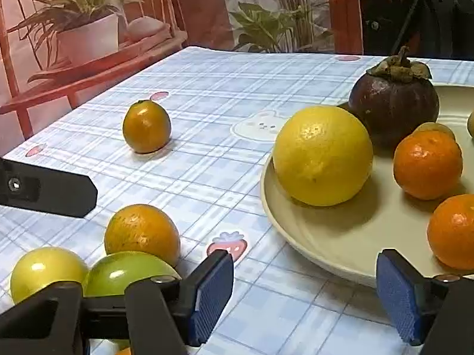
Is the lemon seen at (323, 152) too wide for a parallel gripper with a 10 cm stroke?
no
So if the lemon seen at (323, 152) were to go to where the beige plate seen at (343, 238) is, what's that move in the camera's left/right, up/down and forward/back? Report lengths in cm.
right by 1.1 cm, down by 4.6 cm and forward by 0.4 cm
